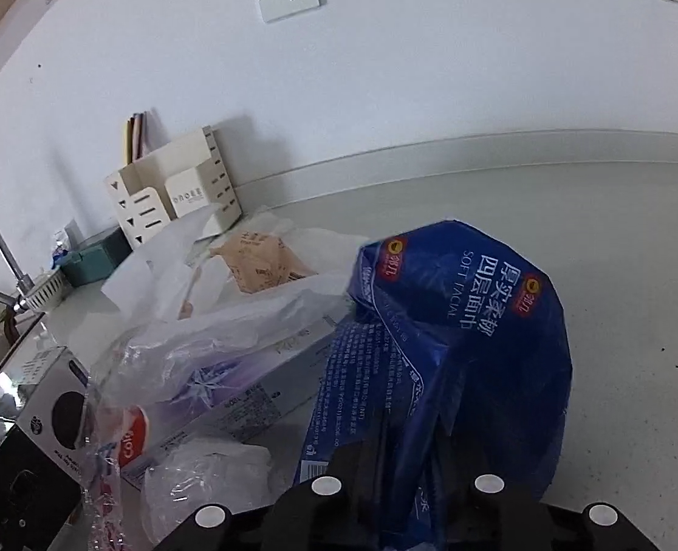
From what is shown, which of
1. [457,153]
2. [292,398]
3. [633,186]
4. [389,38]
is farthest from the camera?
[457,153]

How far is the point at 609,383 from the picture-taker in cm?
16.4

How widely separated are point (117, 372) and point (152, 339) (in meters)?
0.035

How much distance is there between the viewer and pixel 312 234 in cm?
46.2

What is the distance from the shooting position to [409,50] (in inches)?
18.02

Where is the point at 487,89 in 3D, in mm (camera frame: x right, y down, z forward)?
(201, -276, 464)

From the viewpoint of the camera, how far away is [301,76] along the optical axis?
1.657ft

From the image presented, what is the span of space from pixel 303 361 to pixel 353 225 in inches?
10.42

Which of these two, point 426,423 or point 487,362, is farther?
point 487,362

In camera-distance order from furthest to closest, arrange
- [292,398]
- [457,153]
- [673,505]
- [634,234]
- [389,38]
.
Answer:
[457,153] > [389,38] > [634,234] > [292,398] > [673,505]

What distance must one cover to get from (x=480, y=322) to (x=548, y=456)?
0.062 meters

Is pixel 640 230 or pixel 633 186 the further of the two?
pixel 633 186

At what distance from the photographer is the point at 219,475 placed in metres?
0.135

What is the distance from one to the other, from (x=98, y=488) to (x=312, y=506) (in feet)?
0.529

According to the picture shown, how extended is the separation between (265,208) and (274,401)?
0.457m

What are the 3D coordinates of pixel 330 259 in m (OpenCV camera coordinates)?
(-0.009, -0.017, 0.385)

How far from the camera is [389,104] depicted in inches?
19.98

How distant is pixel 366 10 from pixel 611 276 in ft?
1.522

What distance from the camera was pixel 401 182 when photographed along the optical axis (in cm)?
54.6

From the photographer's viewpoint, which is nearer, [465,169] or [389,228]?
[389,228]

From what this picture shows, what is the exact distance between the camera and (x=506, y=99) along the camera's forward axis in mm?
464

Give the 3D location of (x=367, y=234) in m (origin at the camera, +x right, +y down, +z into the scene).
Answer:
(0.031, -0.046, 0.418)

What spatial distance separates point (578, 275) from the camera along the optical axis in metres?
0.254
